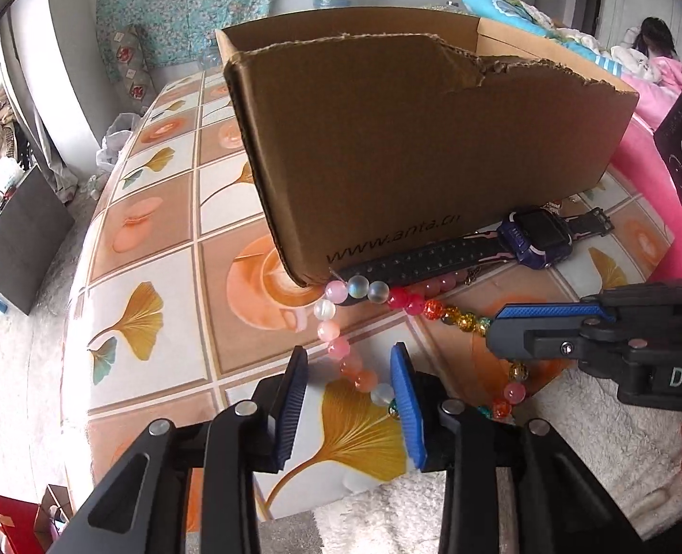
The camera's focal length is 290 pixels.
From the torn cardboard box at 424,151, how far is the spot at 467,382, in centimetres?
Around 10.2 centimetres, point to point.
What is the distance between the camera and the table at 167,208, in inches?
8.0 inches or so.
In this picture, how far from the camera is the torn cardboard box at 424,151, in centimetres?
Roughly 10.4 centimetres from the viewpoint.
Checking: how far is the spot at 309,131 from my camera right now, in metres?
About 0.082 metres.
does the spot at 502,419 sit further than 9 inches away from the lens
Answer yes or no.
no
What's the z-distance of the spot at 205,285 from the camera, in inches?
It's roughly 6.2 inches from the lens.
